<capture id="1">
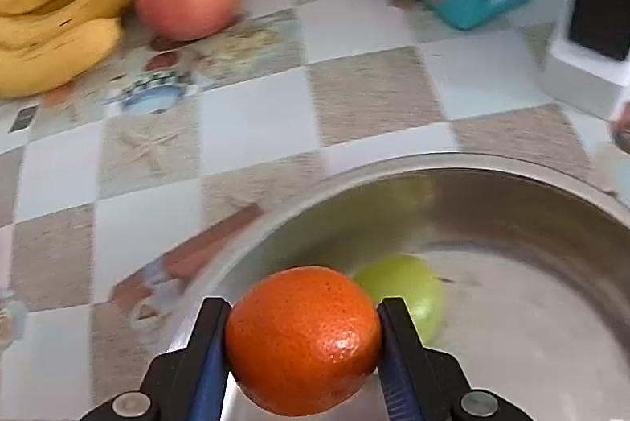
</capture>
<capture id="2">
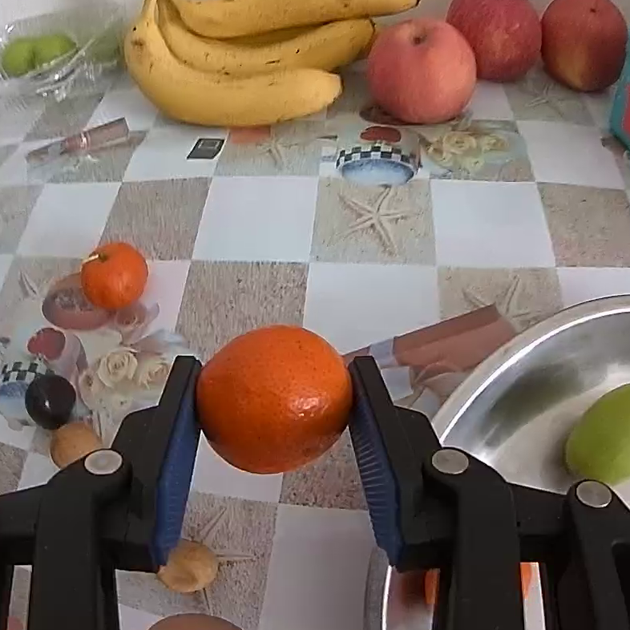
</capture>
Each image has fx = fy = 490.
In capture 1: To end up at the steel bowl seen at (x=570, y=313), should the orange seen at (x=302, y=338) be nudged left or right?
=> right
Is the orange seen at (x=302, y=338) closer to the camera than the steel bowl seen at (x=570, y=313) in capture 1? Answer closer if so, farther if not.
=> closer
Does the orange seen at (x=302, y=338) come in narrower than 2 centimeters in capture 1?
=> no
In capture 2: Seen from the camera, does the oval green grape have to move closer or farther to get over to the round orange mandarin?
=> closer
